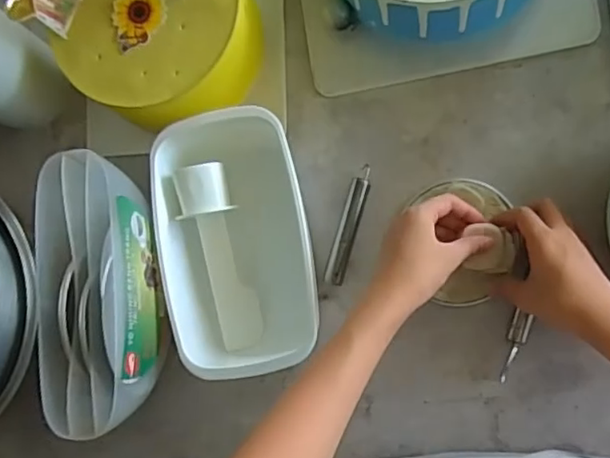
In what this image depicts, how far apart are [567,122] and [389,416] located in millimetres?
314

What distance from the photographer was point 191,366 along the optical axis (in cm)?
51.3

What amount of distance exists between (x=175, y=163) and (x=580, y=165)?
0.364m

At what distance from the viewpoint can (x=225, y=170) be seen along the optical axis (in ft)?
1.806

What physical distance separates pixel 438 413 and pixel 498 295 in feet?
0.400

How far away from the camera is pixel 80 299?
19.11 inches

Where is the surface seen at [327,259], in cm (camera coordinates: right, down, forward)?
(2.2, 3.0, 55.4)

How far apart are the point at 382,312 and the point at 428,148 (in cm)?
19.8

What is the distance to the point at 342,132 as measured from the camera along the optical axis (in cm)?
57.1

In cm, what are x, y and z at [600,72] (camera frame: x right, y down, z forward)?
(26.9, -14.2, 52.0)

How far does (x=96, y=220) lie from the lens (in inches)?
19.25

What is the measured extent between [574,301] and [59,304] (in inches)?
15.61

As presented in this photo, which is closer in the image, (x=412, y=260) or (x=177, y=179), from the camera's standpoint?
(x=412, y=260)

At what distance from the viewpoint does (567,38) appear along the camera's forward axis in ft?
1.734

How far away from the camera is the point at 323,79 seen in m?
0.581

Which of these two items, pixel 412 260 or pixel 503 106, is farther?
pixel 503 106

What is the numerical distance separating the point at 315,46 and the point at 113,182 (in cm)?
23.6

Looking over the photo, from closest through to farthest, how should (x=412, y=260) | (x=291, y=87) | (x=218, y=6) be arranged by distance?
(x=412, y=260) < (x=218, y=6) < (x=291, y=87)

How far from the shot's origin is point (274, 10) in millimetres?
599

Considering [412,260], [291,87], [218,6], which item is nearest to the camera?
[412,260]

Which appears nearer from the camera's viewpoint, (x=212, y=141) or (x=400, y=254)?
(x=400, y=254)

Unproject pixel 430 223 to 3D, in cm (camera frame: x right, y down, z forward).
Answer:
(9.9, -0.4, 45.3)

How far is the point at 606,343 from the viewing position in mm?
388
